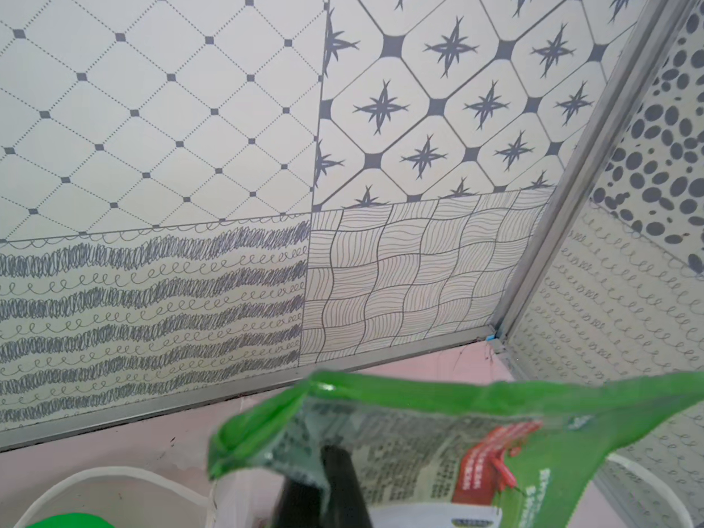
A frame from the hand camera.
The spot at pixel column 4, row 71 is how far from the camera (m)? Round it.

I'd estimate 0.27 meters.

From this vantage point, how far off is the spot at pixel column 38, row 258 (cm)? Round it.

Roughly 35 centimeters.

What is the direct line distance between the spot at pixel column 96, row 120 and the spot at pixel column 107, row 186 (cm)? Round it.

The distance is about 6 centimeters.

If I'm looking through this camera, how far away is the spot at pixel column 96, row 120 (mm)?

Maybe 307 millimeters.

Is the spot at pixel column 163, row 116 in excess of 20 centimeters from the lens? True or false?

True

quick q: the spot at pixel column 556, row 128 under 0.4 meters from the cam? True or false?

False

